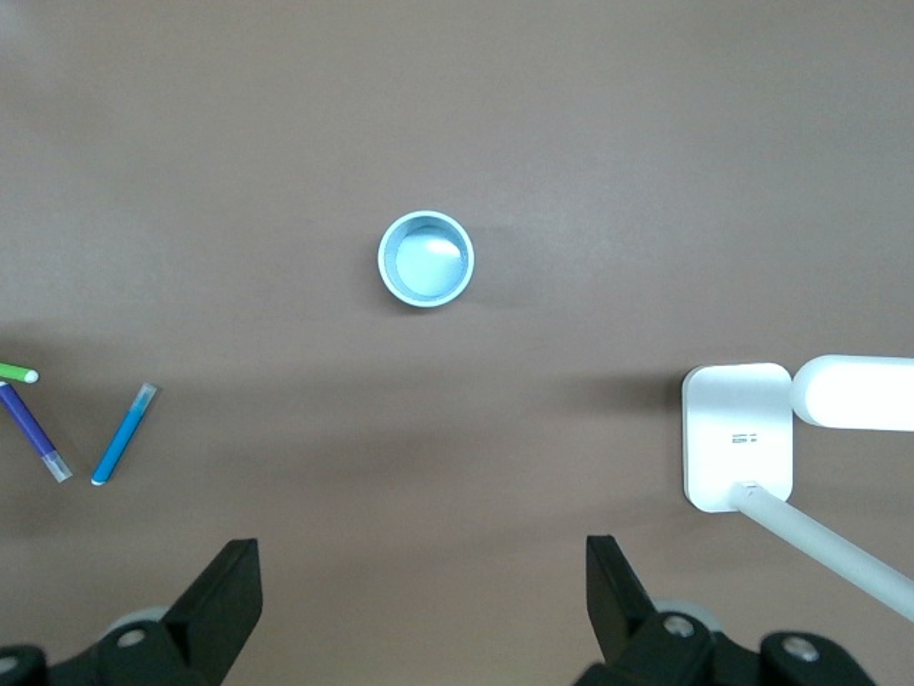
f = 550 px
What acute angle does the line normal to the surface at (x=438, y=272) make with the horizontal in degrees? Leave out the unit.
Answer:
87
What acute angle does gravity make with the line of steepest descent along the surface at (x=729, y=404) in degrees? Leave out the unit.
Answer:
88
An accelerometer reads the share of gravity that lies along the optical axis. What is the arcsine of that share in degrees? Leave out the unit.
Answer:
85
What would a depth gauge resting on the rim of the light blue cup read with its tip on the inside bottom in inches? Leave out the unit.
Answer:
3
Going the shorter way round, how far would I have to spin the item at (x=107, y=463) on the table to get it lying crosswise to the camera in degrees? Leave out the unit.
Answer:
59
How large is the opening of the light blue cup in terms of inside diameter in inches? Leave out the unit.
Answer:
3
